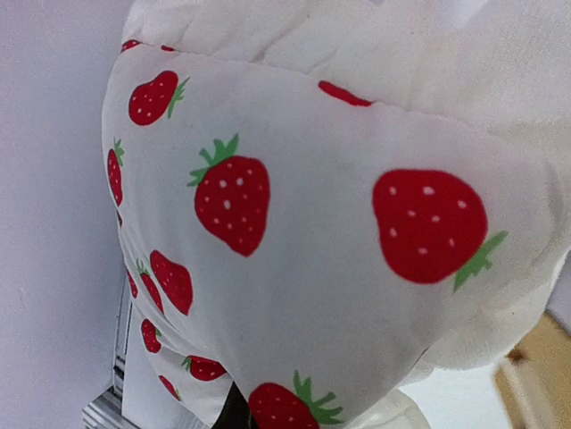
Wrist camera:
sensor-to-spot at x=52, y=312 distance:
7 inches.
the spot at x=85, y=344 depth value:
9 inches.
the spot at x=121, y=415 depth estimate:
11 inches.
camera range to the spot at x=31, y=172:
5 inches.
the spot at x=413, y=349 distance from lens:
2 inches.
direct distance the spot at x=31, y=172–the spot at x=413, y=349:
7 inches.
